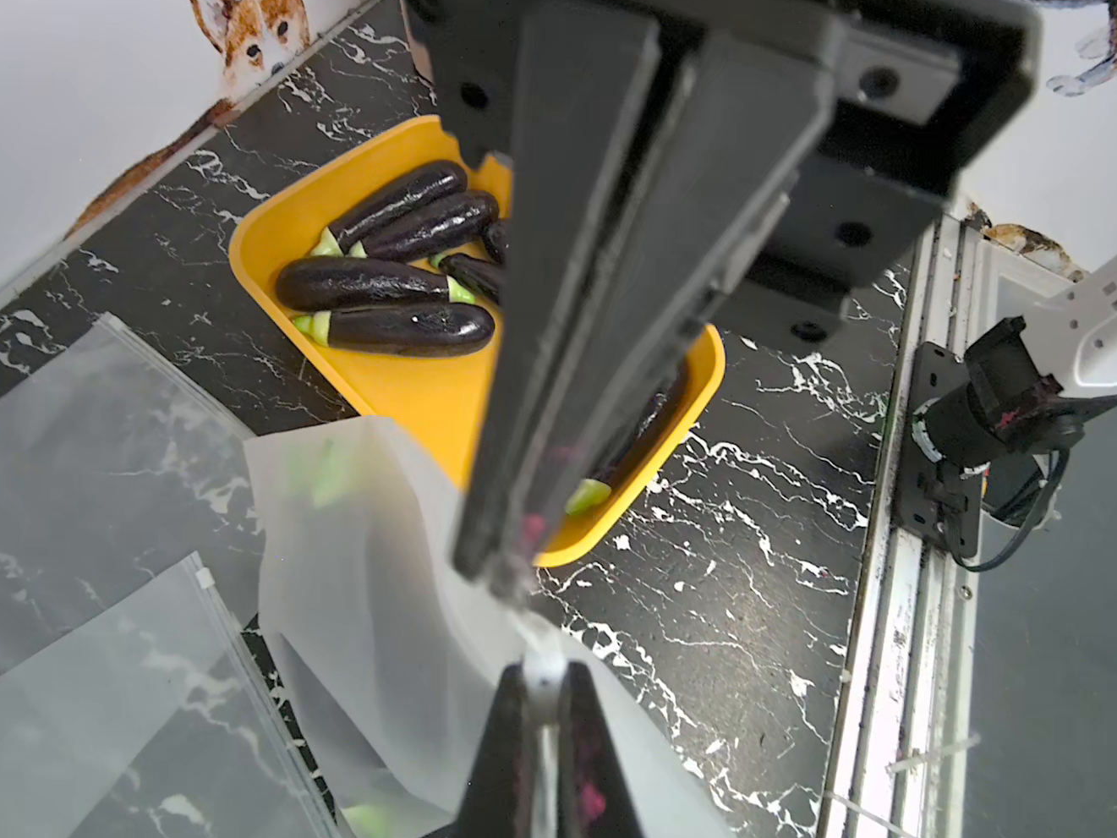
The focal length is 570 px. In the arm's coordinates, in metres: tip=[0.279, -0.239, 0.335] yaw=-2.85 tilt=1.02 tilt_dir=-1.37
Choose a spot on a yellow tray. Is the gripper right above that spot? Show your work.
Yellow tray: at (421, 396)
Spot straight below the gripper: (471, 727)
Offset right in the picture: about -0.055 m
Offset up in the picture: about 0.216 m
Picture right, in the arm's axes = (cos(yaw), sin(yaw)) = (cos(-2.85), sin(-2.85)) = (-0.958, -0.287)
Picture up, in the arm's axes = (-sin(yaw), cos(yaw)) = (0.287, -0.958)
Move = offset right * picture right + offset up * picture up = -0.055 * (-0.958, -0.287) + 0.216 * (0.287, -0.958) = (0.115, -0.191) m
Target = tip + move = (0.279, -0.239) + (0.115, -0.191) = (0.394, -0.430) m
Length of the move = sqrt(0.115^2 + (-0.191)^2) = 0.223 m
Lined up (within 0.02 m)? 0.223 >= 0.02, so no
